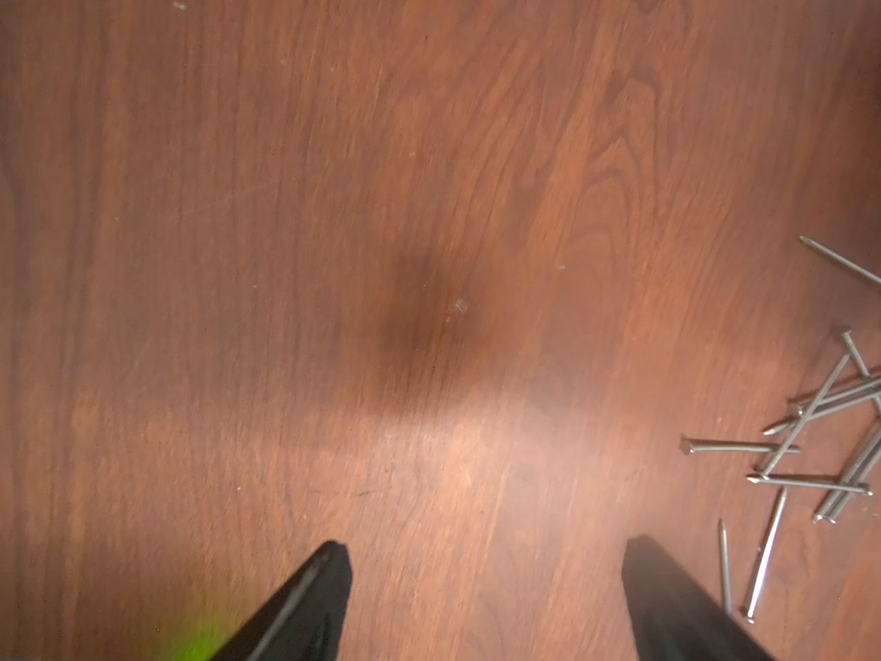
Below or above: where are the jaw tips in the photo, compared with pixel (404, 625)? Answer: above
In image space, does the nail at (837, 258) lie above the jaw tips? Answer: yes
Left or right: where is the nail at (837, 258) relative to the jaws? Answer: right
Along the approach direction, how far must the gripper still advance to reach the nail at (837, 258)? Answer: roughly 11.9 cm
